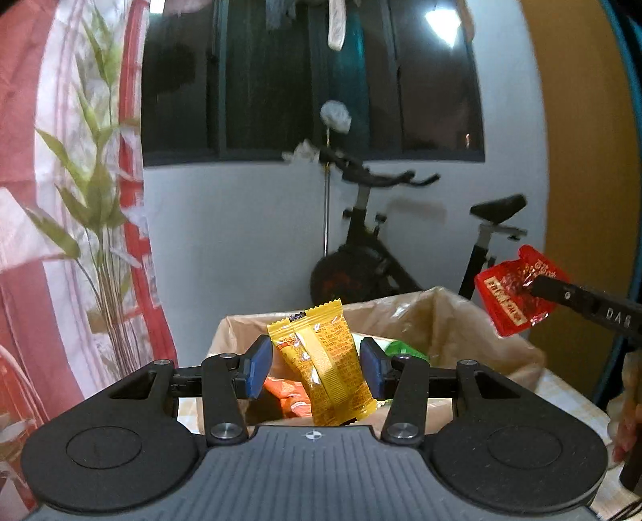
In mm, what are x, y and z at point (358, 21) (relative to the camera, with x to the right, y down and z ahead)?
(297, -1655, 1448)

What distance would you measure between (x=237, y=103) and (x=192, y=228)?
0.726 m

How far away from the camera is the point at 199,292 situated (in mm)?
1143

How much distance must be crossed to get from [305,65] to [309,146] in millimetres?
622

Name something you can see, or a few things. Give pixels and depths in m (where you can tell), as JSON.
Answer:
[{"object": "exercise bike", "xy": [373, 249], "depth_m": 1.340}, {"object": "red-and-white curtain", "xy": [24, 160]}, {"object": "light checked tabletop", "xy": [570, 393]}, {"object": "plant", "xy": [96, 192], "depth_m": 0.483}, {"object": "green packet", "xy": [403, 349]}, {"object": "yellow snack packet", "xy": [321, 361], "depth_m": 0.139}]

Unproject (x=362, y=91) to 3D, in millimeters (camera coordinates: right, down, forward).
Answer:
(306, -1117, 1606)

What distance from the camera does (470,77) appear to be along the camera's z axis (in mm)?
1108

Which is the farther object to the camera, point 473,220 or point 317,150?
point 317,150

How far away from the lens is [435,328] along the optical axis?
37.5cm

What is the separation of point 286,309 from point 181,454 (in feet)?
5.044

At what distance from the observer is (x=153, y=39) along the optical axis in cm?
89.4

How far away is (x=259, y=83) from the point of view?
4.610 ft

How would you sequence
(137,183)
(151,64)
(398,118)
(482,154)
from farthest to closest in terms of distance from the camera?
(398,118), (482,154), (151,64), (137,183)

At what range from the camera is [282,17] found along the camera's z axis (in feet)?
4.196

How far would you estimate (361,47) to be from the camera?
1.508 m

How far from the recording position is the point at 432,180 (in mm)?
1261

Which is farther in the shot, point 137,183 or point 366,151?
point 366,151

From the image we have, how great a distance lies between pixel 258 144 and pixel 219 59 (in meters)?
0.514
